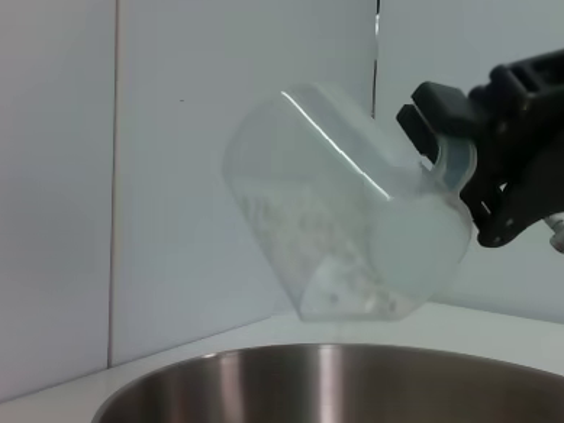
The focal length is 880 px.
Between point 516,260 and point 94,210, the one lying at greater depth is point 516,260.
From the lens, point 35,419 is about 0.56 metres away.
The camera sees point 2,31 at a depth of 0.56 metres.
The camera sees point 524,271 at a depth of 0.90 metres.
Seen from the camera, point 134,23 lies at a depth of 0.66 metres.
Relative to the camera, point 94,187 sits at a depth of 0.64 metres.
distance from point 2,31 to point 94,187 is roughly 0.14 metres
From point 524,271 to point 94,210 it is 0.46 metres.
